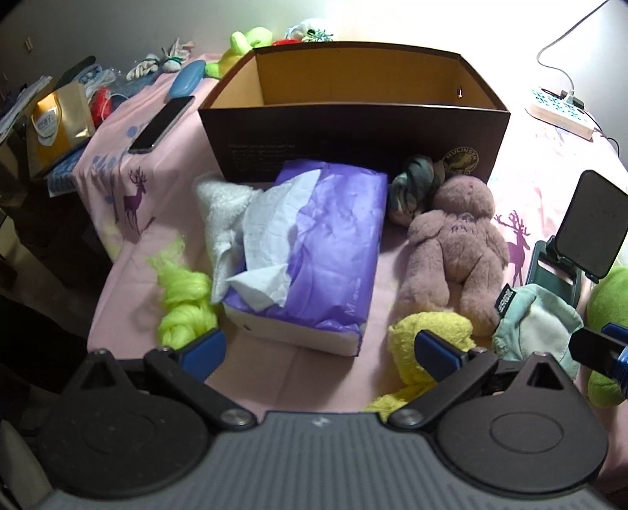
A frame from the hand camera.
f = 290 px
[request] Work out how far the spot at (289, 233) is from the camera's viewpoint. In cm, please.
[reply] 20.5cm.
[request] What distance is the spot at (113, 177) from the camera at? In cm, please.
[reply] Depth: 44.1cm.
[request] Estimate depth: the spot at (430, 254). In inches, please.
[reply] Close to 9.2in.
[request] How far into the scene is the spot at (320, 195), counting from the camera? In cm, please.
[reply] 22.4cm.
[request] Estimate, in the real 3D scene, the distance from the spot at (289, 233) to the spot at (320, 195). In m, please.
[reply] I'd say 0.042m.
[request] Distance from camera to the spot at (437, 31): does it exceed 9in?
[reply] Yes.
